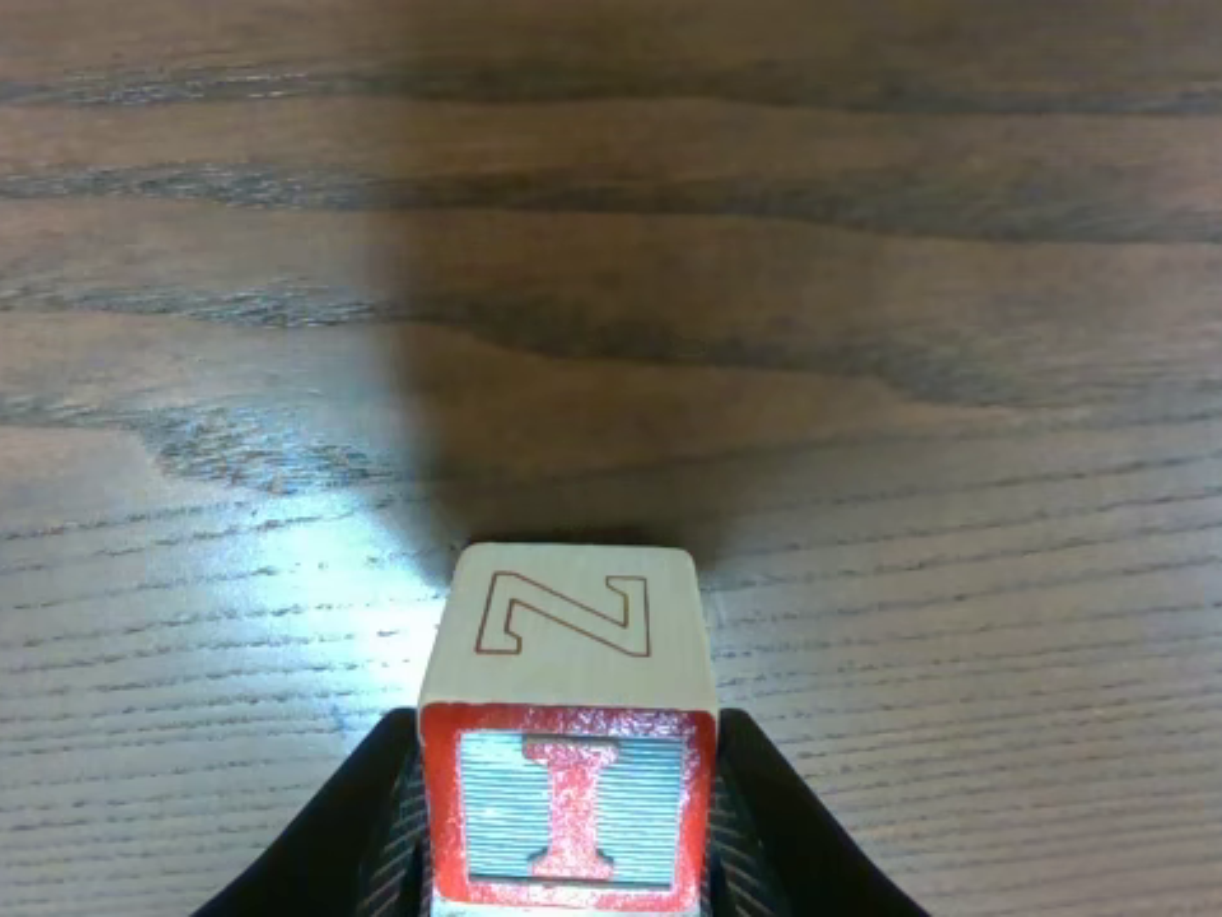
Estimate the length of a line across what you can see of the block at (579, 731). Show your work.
True size ≈ 2.9 cm
Edges: (421, 731), (714, 731)
Size in the image = 714 - 421 = 293 px
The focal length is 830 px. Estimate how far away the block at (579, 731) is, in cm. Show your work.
Distance from the camera = focal length * true size / size in the image = 830 * 2.9 / 293 = 8.2 cm
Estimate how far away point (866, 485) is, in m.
0.11
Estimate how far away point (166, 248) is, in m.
0.10
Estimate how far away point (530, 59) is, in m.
0.09
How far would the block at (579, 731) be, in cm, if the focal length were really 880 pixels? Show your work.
Distance from the camera = focal length * true size / size in the image = 880 * 2.9 / 293 = 8.7 cm
